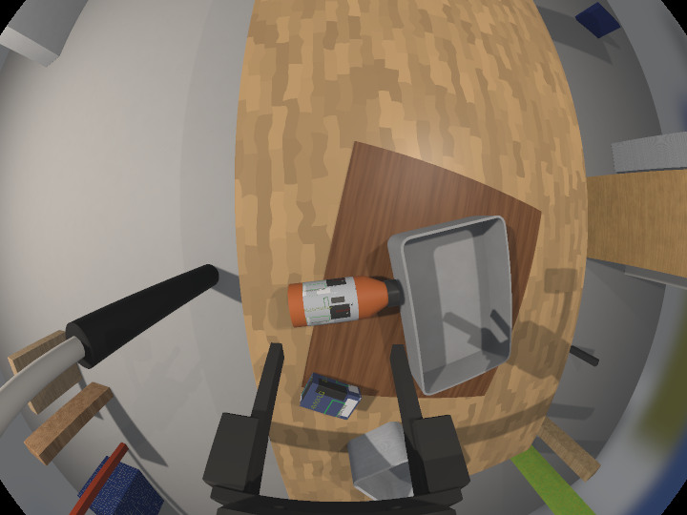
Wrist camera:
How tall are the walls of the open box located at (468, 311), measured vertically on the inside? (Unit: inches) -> 1.8
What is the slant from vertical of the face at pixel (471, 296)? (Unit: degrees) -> 90
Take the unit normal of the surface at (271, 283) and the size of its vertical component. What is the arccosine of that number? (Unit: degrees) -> 0
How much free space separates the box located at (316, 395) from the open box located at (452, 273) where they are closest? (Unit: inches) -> 2.9
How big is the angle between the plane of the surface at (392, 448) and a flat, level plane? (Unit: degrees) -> 90
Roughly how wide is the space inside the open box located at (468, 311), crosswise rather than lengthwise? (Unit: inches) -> 5.2
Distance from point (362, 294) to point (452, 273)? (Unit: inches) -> 5.2
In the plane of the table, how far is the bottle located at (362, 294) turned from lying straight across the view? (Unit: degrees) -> 6
